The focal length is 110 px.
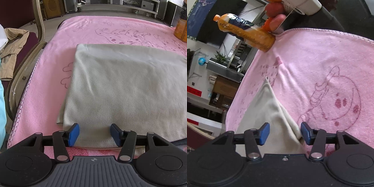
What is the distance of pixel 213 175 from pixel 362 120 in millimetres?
137

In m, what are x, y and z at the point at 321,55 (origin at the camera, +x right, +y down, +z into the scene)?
(0.074, -0.071, 0.179)

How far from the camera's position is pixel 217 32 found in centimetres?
174.7

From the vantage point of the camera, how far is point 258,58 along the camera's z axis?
52.5cm

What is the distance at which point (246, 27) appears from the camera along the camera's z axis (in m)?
0.351

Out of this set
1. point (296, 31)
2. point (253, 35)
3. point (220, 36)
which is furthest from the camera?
point (220, 36)

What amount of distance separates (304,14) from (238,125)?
48.1cm

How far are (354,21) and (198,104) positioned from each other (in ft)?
13.318

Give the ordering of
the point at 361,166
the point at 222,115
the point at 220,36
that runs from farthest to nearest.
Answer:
the point at 222,115, the point at 220,36, the point at 361,166

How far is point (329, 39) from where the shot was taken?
0.173 metres

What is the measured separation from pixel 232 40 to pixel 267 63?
217.0 cm

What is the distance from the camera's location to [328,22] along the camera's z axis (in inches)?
7.55

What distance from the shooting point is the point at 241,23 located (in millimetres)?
335

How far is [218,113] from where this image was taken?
352.4 cm

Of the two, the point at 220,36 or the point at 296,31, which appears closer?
the point at 296,31

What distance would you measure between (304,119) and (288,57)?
0.582ft

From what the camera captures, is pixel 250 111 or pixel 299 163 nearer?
pixel 299 163

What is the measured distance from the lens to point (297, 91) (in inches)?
7.77

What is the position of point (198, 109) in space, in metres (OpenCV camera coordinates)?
(-3.033, 0.545, 3.053)

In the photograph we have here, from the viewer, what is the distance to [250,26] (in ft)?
1.173

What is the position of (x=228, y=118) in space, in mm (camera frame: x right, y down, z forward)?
(-368, 167, 676)

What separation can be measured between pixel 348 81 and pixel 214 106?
2.922m
